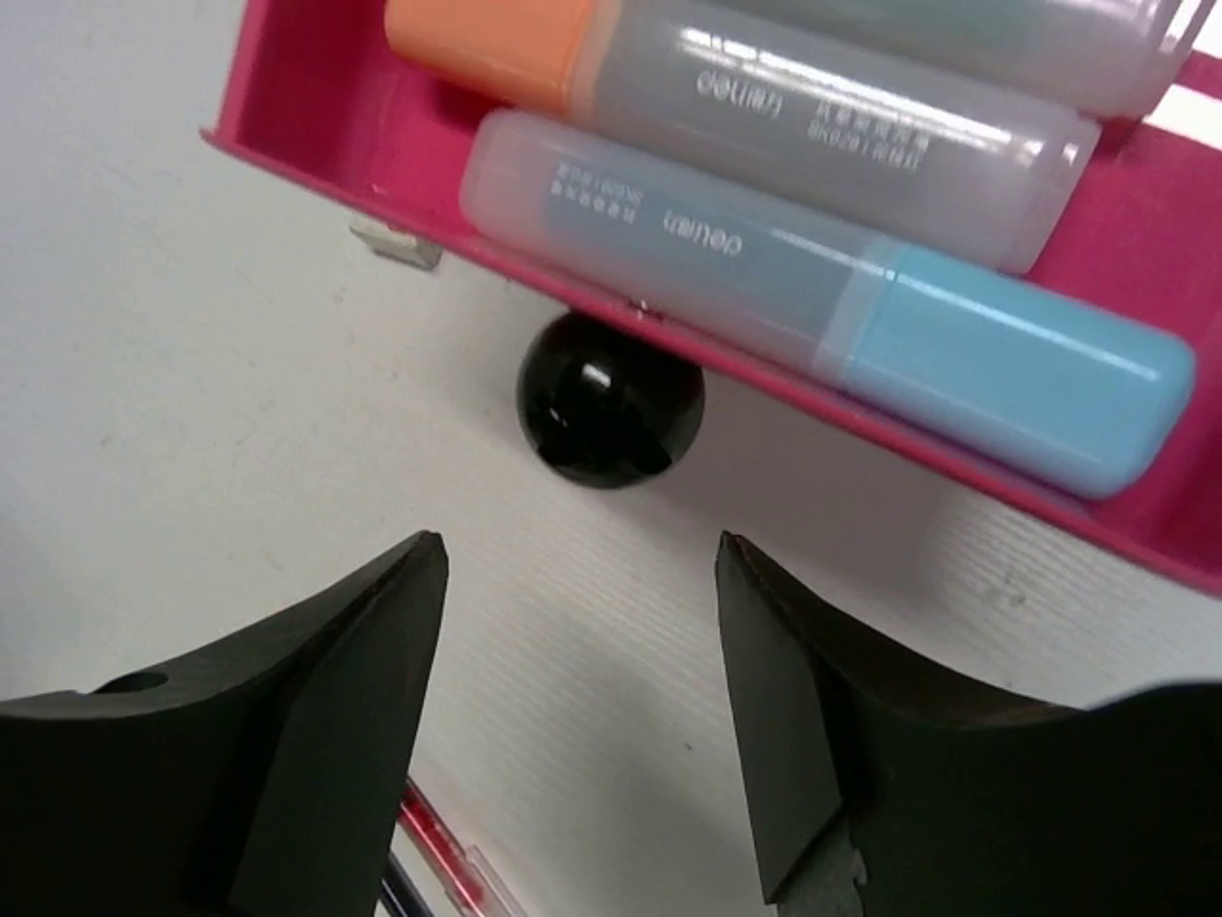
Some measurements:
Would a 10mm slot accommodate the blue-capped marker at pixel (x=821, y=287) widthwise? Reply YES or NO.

NO

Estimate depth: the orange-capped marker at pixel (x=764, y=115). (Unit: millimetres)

Around 108mm

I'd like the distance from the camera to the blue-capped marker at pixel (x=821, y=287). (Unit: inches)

Around 4.1in

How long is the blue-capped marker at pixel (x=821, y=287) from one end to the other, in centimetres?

Around 11.2cm

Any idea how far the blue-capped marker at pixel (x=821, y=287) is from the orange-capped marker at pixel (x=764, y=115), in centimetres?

Around 2.7cm

